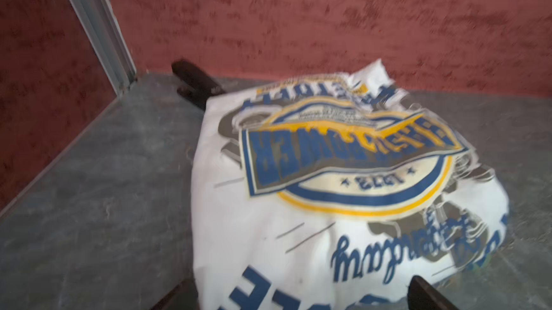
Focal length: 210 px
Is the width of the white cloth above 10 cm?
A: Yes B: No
A
